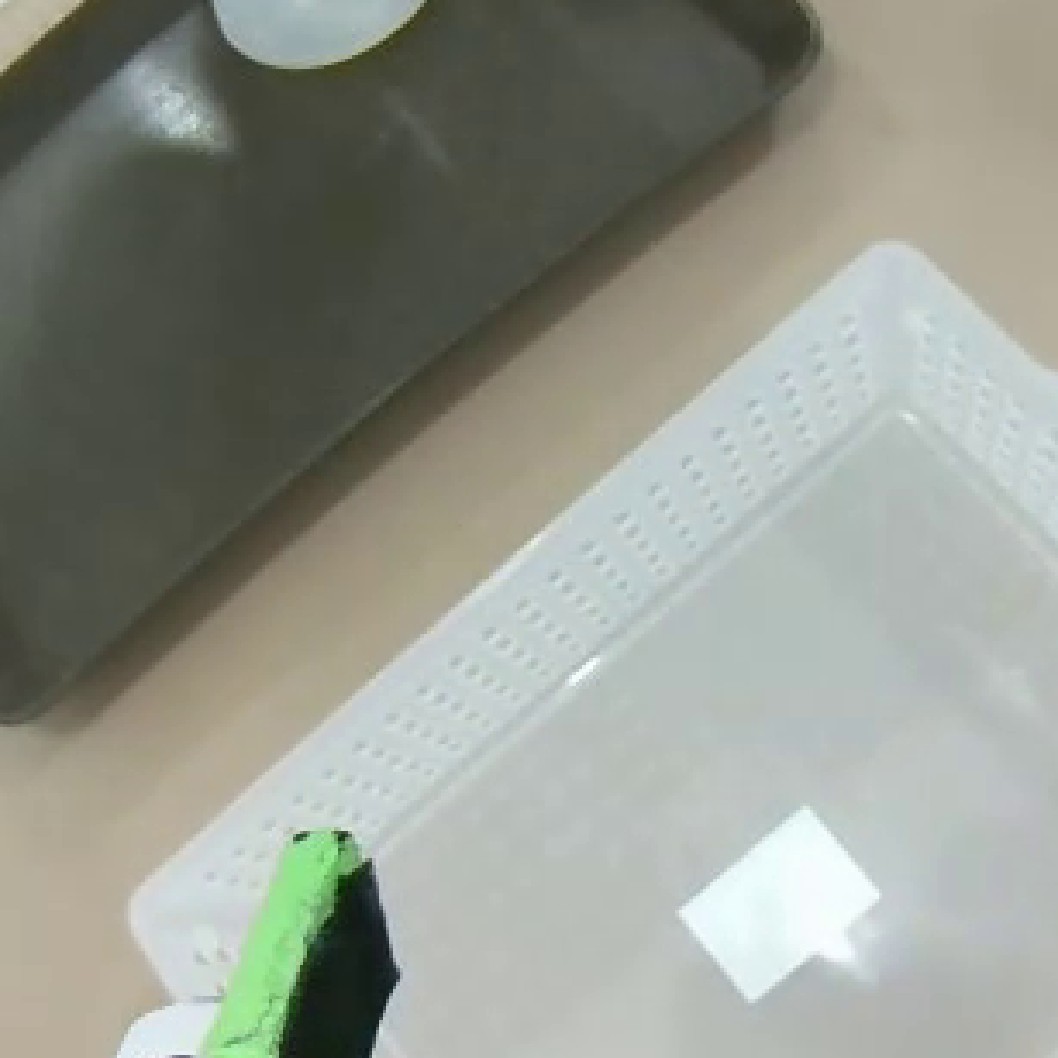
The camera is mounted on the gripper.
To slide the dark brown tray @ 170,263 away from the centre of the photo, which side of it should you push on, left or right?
right
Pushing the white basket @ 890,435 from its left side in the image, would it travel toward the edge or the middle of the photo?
the edge
